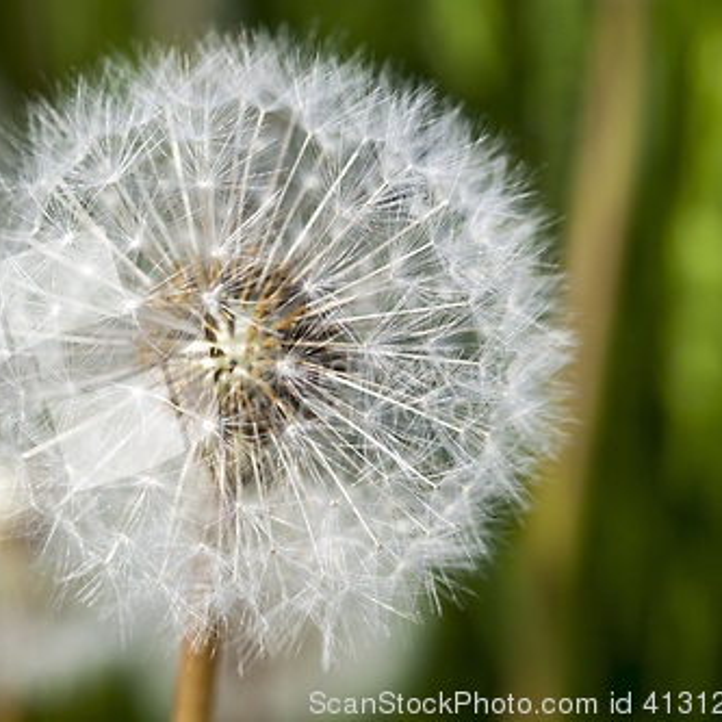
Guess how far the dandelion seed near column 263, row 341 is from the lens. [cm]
About 7.8 cm.
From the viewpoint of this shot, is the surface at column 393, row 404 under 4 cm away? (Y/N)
N
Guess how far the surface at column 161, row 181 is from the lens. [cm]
Depth: 8.4 cm.
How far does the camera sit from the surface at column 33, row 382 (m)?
That's 0.082 m.
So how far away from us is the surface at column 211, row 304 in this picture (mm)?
77 mm, roughly.
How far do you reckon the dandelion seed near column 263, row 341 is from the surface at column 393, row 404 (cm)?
Straight line: 1.2 cm.
